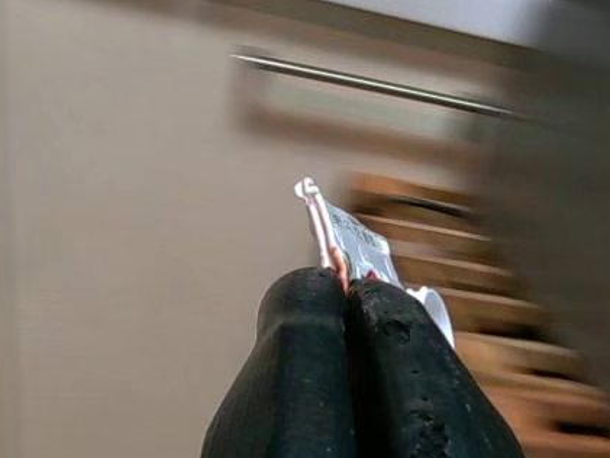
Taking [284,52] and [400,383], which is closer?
[400,383]

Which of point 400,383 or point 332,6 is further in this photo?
point 332,6

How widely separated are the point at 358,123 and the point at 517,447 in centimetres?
44.9

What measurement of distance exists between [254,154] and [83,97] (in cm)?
14.6

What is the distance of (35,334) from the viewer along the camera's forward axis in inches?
23.07

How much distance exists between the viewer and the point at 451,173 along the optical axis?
53.4 centimetres

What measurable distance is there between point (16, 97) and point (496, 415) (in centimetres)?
49.1

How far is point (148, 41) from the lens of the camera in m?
0.453

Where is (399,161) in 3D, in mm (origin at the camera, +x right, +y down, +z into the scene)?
(83, -59, 520)

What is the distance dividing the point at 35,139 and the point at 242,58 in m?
0.187

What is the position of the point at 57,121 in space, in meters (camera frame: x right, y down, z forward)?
(-0.205, -0.089, 0.478)

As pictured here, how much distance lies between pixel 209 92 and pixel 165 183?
92 mm

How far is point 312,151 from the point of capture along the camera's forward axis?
0.507 meters

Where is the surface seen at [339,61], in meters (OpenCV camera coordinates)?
(0.027, -0.133, 0.470)

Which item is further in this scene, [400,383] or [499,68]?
[499,68]

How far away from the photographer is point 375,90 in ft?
1.572

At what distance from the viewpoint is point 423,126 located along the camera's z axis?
1.662 ft

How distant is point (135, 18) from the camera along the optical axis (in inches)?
17.47

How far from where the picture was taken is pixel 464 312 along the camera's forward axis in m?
0.374

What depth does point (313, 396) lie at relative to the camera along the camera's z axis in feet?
0.203

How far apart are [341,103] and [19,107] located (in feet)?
0.860
